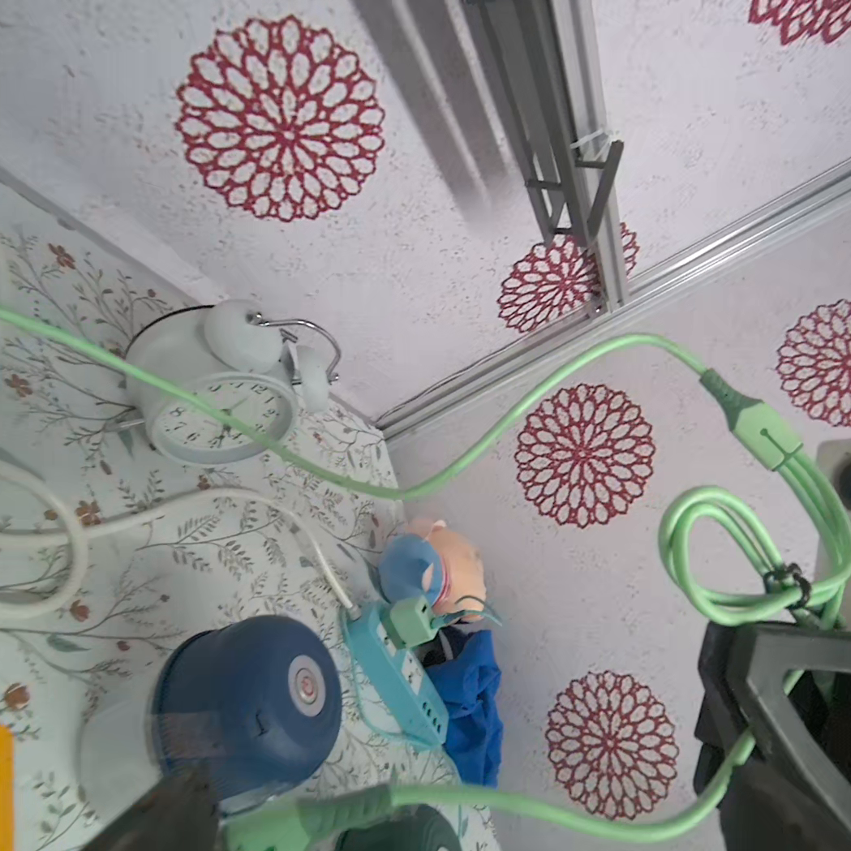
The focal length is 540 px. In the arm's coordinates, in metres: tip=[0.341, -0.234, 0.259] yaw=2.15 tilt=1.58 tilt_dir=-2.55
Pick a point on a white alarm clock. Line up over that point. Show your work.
White alarm clock: at (222, 397)
Spot straight below the gripper: left of the picture
Error right in the picture ~ -0.059 m, after correcting for the viewing angle (in raw pixels, the point is right of the landing spot)
Error up in the picture ~ 0.282 m
Picture right, in the arm's axes = (cos(yaw), sin(yaw)) = (cos(2.15), sin(2.15)) = (-0.547, 0.837)
Picture up, in the arm's axes = (-sin(yaw), cos(yaw)) = (-0.837, -0.547)
Move = error right * picture right + error up * picture up = -0.059 * (-0.547, 0.837) + 0.282 * (-0.837, -0.547) = (-0.204, -0.204) m
Goal = tip + move = (0.341, -0.234) + (-0.204, -0.204) = (0.137, -0.438) m
Length of the move = sqrt((-0.204)**2 + (-0.204)**2) = 0.288 m
Lined up before moving (within 0.02 m)? 0.288 >= 0.02, so no
